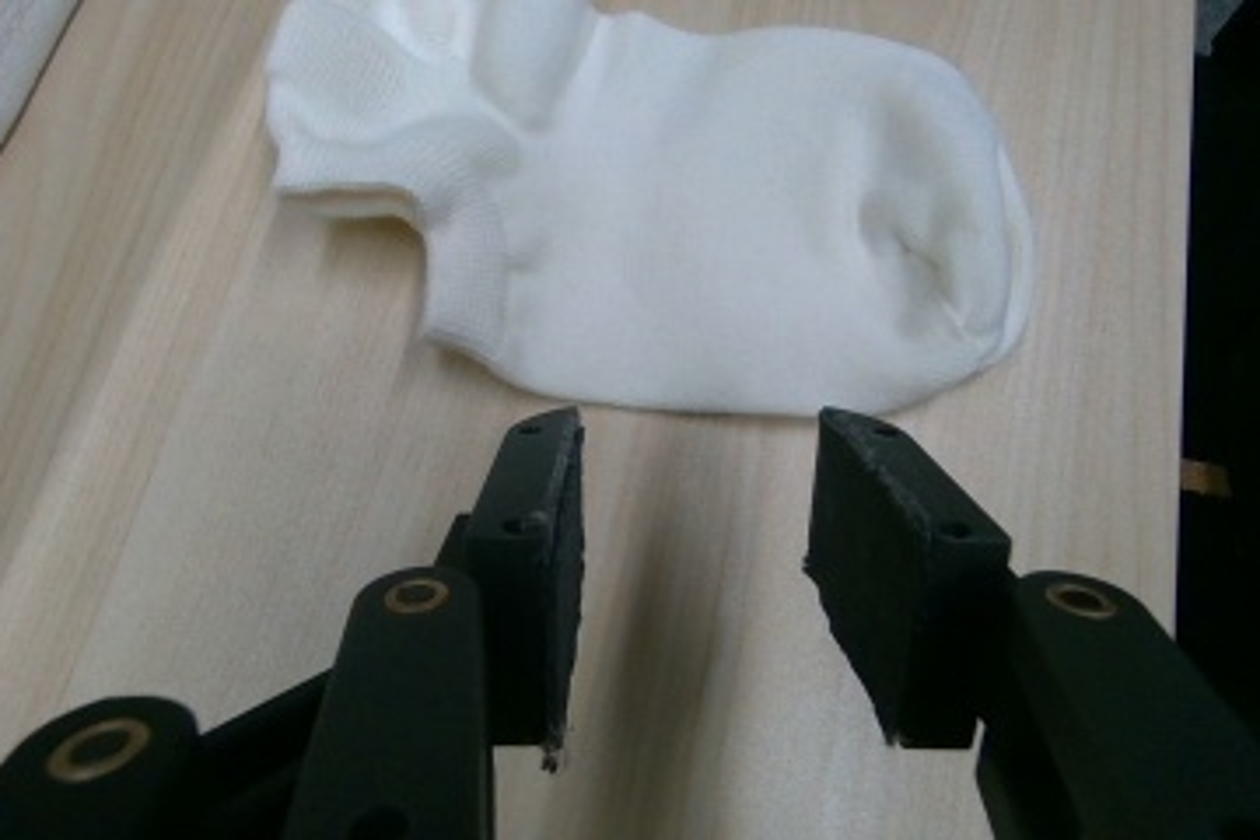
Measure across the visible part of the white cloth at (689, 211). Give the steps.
Real size: about 15.3 cm
Opposite edges: (277, 170), (1029, 245)
Apparent size = sqrt((1029 - 277)^2 + (245 - 170)^2) = 756 px
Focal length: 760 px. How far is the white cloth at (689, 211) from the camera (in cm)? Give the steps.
Distance from the camera = focal length * real size / apparent size = 760 * 15.3 / 756 = 15.4 cm
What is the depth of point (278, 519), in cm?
13.5
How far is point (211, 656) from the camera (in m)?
0.13
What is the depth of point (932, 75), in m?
0.17
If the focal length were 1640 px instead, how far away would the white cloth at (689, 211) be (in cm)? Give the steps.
Distance from the camera = focal length * real size / apparent size = 1640 * 15.3 / 756 = 33.2 cm
